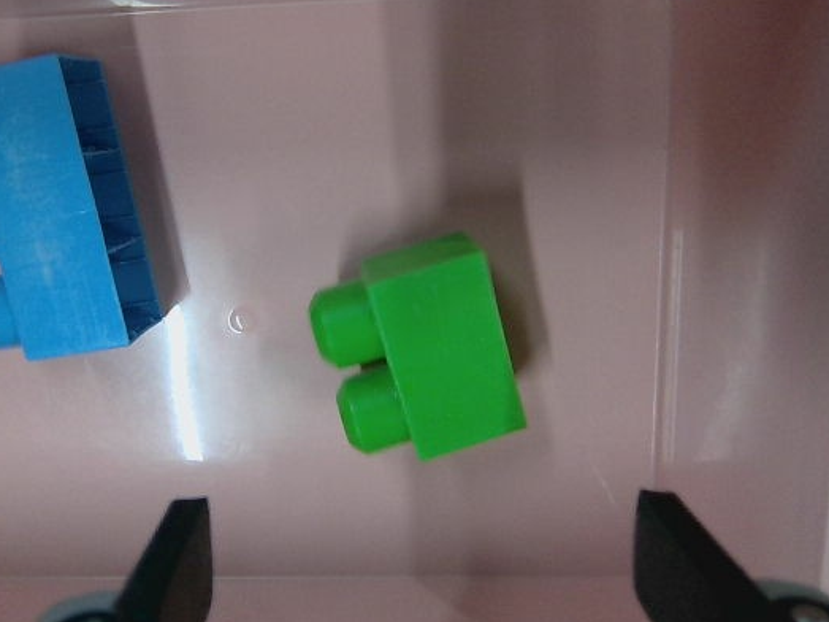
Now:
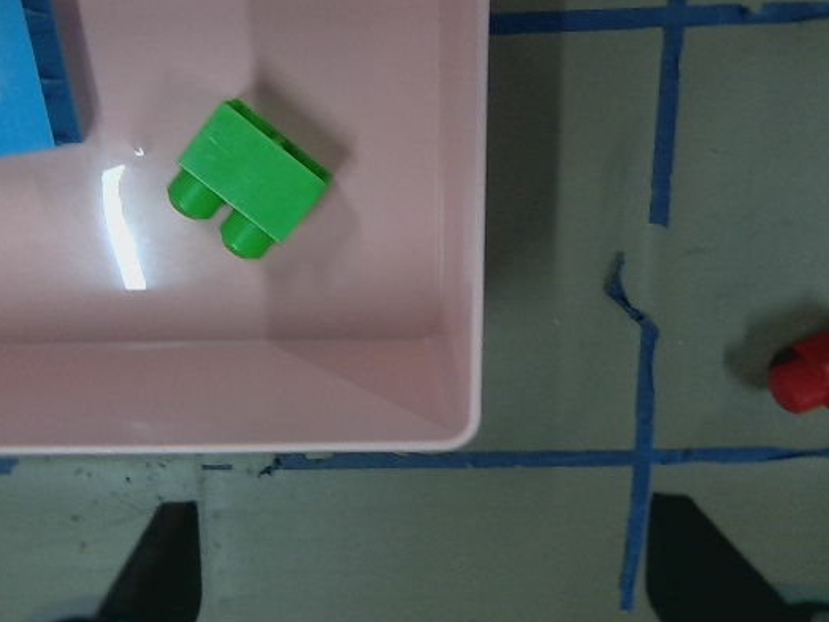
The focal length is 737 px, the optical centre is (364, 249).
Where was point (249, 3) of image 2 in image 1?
[395, 125]
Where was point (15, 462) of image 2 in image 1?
out of view
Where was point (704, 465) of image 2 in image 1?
out of view
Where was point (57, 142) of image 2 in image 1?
[131, 333]
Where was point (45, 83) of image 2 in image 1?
[113, 251]
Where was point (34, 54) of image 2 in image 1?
[98, 214]
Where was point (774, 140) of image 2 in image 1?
out of view
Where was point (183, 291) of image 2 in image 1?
[297, 508]
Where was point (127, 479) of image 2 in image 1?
out of view
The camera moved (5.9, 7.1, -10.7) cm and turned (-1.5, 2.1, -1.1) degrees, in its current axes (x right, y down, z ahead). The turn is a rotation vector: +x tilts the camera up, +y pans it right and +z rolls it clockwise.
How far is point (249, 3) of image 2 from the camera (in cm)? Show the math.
In image 1: (395, 125)
Lens distortion: small
With the camera's turn undone = (395, 125) rotated by (1.5, -2.1, 1.1) degrees = (371, 106)
Parallax in x = 371 - 249 = 122 px
Pixels from centre = 371 - 364 = 7 px
Depth = (focal length × move right - pixels from centre × move ahead) / parallax = (737 × 5.9 - 7 × (-10.7)) / 122 = (4348.3 - (-74.9)) / 122 = 4423.2 / 122 = 36.3 cm
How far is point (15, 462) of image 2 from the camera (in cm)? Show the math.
In image 1: out of view, so can't triangulate
Depth by eye ≈ 42.8 cm
